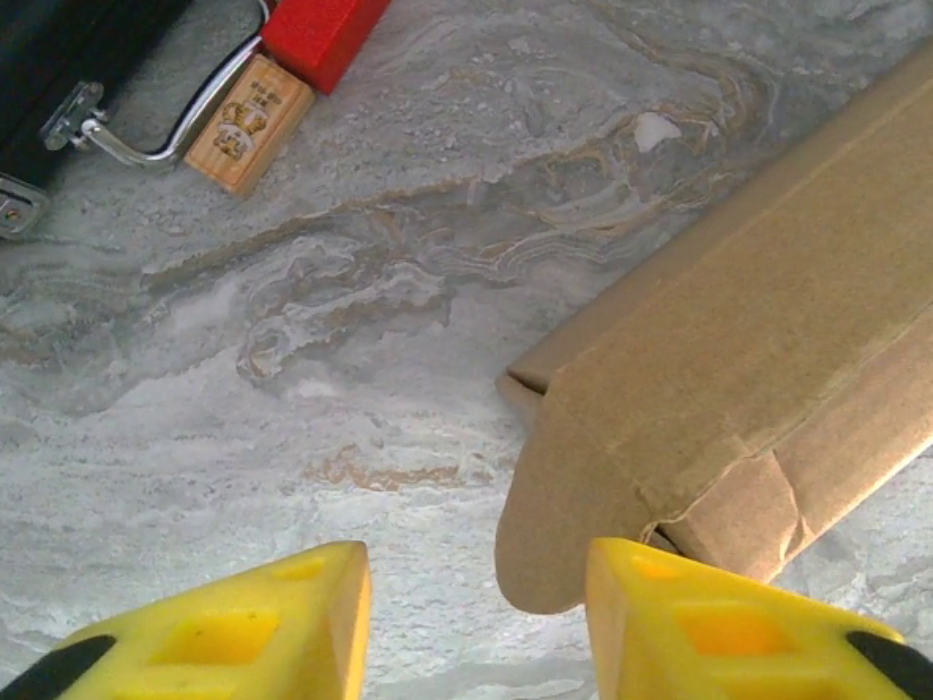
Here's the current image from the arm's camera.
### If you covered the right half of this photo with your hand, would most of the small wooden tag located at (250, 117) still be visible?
Yes.

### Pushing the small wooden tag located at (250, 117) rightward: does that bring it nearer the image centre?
Yes.

